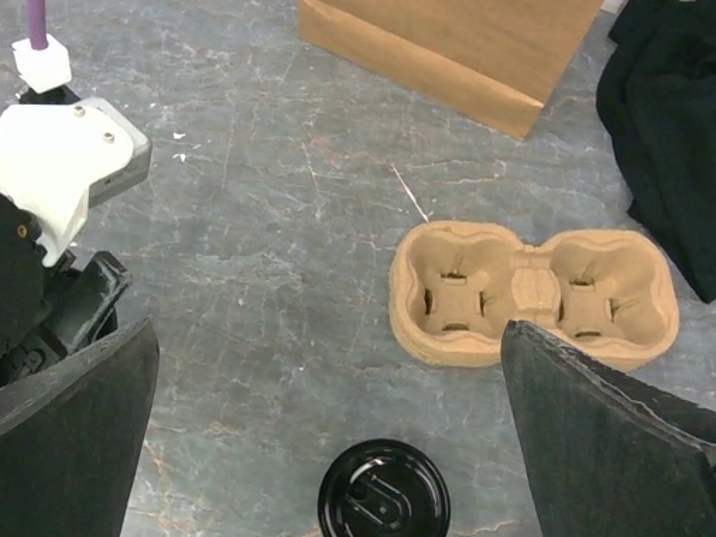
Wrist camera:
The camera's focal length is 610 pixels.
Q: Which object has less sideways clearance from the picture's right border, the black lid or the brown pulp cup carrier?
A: The brown pulp cup carrier.
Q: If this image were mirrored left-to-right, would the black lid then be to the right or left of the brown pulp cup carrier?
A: Right.
